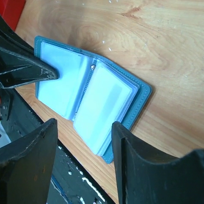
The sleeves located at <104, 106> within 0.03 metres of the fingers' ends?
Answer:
No
